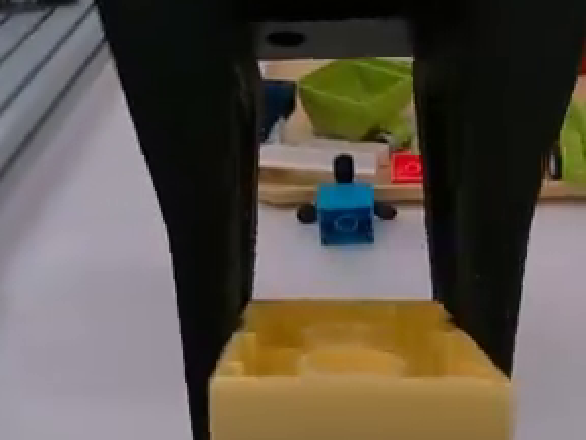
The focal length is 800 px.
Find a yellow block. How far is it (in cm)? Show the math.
Location: (363, 438)
Edges: (210, 409), (513, 409)
Apparent size = 513 − 210 = 303 px
True size ≈ 3.2 cm
Distance = focal length × true size ÷ apparent size = 800 × 3.2 ÷ 303 = 8.4 cm
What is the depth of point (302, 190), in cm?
49.2
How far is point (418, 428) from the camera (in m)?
0.084
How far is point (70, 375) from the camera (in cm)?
39.9
